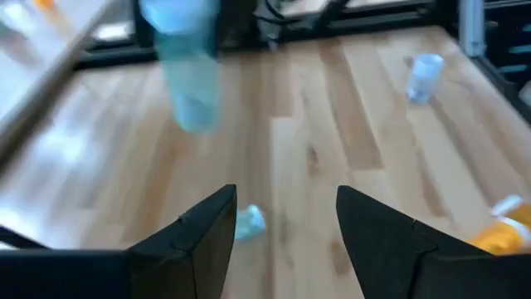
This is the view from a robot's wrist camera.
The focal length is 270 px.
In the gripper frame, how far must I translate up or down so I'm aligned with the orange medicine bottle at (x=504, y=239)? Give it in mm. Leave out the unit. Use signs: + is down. 97
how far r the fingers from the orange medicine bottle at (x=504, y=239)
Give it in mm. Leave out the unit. 241
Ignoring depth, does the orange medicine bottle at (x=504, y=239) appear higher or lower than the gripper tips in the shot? lower
